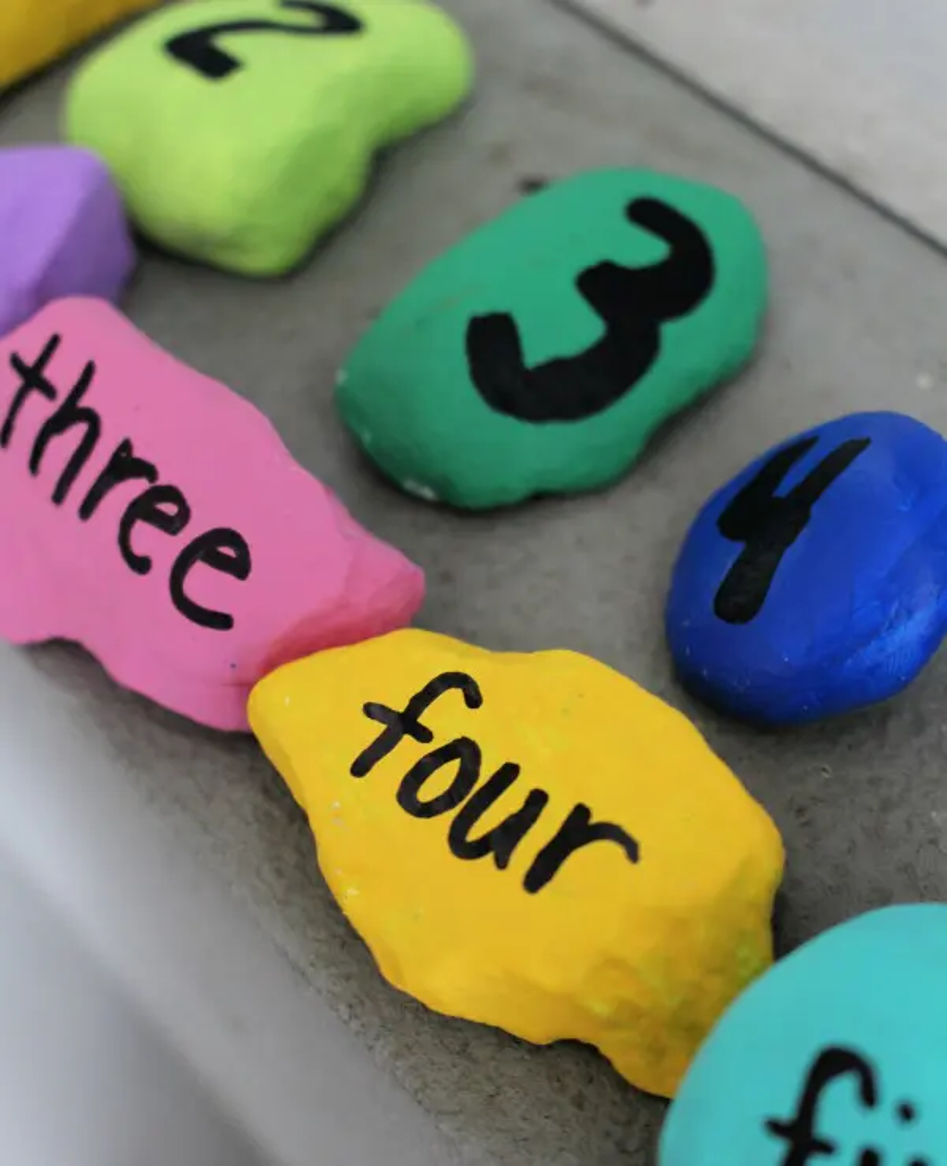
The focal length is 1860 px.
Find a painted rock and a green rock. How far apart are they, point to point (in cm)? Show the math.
Painted rock: pixel (529, 840), depth: about 18.3 cm
Green rock: pixel (559, 340), depth: about 21.2 cm
Difference in the image plane: about 5.3 cm
Depth difference = 21.2 - 18.3 = 2.9 cm
Straight-line distance = sqrt(difference in the image plane^2 + depth difference^2) = sqrt(5.3^2 + 2.9^2) = 6.0 cm
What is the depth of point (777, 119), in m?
0.252
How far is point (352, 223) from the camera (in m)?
0.245
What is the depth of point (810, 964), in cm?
16.7
